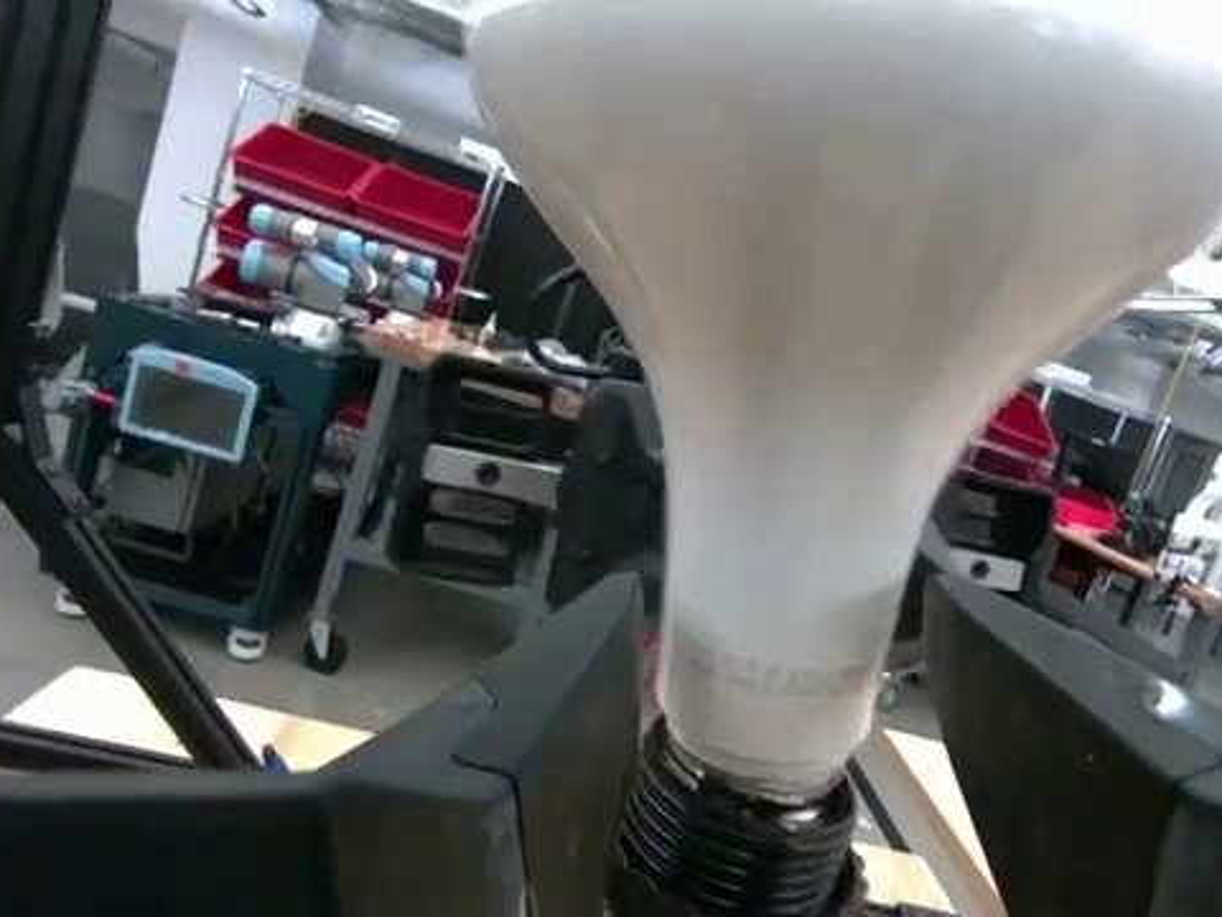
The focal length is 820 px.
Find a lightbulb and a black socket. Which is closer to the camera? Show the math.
Lightbulb: pixel (866, 192), depth: about 8.2 cm
Black socket: pixel (724, 852), depth: about 11.2 cm
Comparison: 8.2 < 11.2
Answer: lightbulb
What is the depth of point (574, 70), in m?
0.08
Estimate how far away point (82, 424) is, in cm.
202.7
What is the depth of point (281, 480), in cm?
218.0
